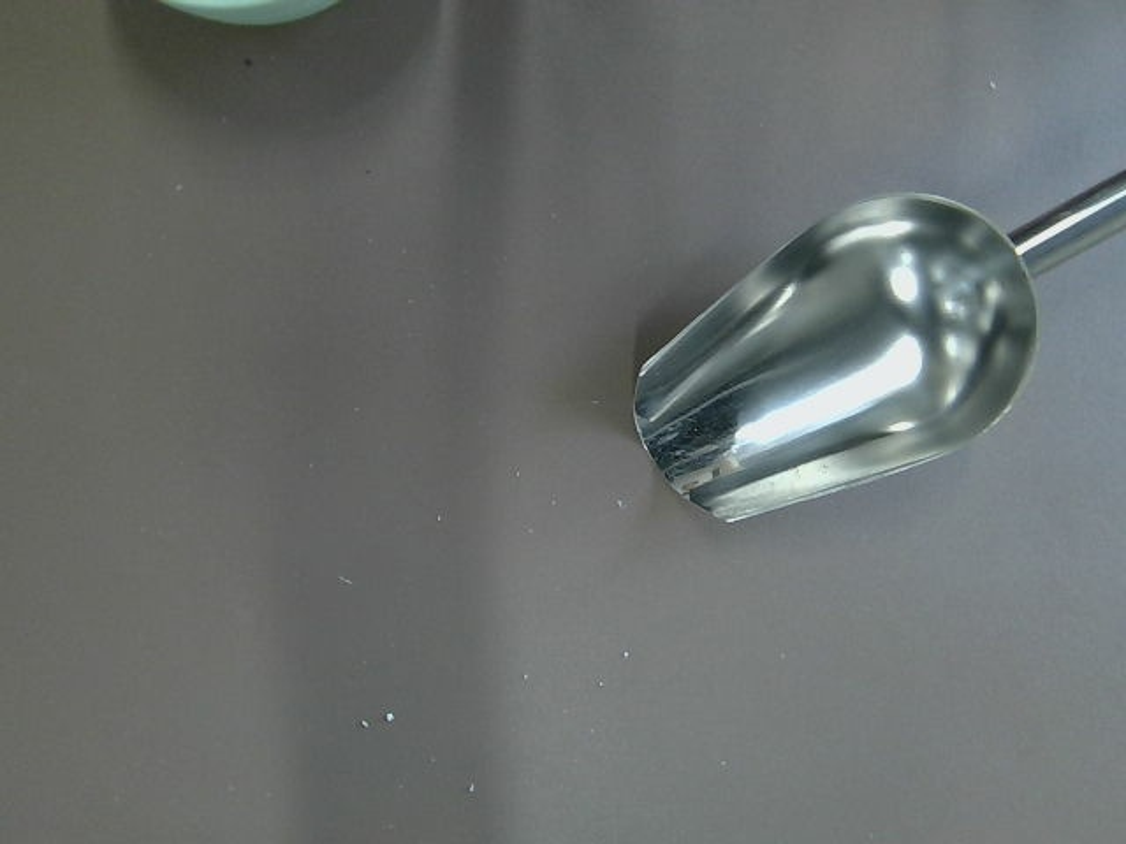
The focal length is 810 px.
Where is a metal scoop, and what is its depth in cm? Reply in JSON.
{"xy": [845, 352], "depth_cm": 30.4}
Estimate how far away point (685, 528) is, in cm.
33.7
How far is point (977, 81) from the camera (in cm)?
32.7
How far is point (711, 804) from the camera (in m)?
0.342
